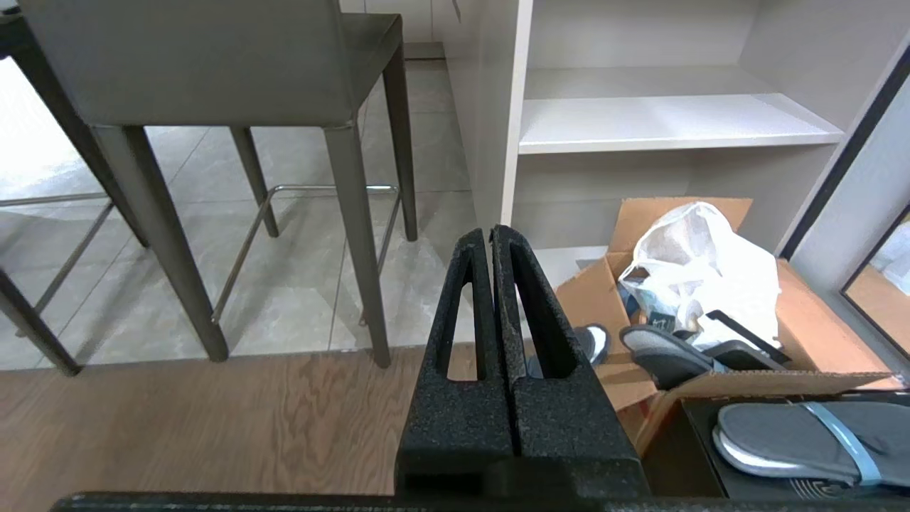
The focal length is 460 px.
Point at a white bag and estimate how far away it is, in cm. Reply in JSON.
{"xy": [709, 272], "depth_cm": 73.7}
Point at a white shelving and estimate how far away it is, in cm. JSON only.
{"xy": [608, 109], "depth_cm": 77.5}
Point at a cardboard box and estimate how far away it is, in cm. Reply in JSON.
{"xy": [826, 340], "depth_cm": 70.2}
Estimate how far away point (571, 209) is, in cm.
111.4
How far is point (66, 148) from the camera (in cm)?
156.8
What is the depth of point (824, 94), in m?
0.750
